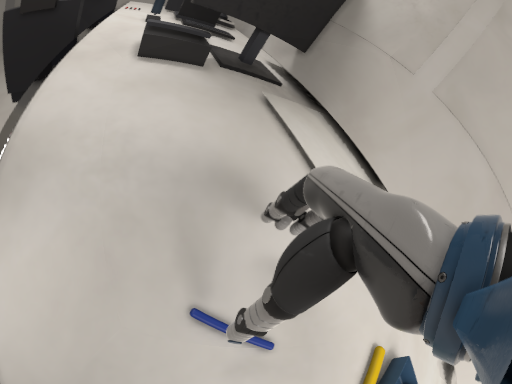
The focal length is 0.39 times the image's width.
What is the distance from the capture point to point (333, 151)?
0.683 meters

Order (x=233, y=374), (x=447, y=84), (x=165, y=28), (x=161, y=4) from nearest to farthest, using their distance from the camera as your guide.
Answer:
(x=233, y=374)
(x=447, y=84)
(x=165, y=28)
(x=161, y=4)

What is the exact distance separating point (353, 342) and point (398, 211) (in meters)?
0.387

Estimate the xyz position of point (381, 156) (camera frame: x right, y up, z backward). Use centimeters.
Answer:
(49.3, 13.9, -66.5)

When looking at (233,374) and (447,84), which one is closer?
(233,374)

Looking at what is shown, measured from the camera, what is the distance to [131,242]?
0.222 metres

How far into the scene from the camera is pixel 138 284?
197mm

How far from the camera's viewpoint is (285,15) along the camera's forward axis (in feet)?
2.151

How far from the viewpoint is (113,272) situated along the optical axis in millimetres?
187

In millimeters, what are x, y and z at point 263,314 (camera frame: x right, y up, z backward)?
(5, -89, -126)

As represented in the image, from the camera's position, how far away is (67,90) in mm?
274

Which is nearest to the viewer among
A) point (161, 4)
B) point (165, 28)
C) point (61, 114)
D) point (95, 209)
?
point (95, 209)

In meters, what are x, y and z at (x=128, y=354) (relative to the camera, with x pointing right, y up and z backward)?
(-0.145, -0.185, -0.138)

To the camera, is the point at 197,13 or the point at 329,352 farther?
the point at 197,13

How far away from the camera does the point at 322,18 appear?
0.701 m

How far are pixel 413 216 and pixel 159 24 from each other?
2.723 feet

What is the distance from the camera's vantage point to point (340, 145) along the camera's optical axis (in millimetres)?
773

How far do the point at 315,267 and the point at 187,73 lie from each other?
686 millimetres

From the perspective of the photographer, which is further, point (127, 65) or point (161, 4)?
point (161, 4)

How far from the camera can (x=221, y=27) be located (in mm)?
1528

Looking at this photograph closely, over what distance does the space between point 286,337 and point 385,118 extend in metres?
0.789

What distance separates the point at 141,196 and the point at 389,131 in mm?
814

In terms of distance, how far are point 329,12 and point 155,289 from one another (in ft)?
4.087
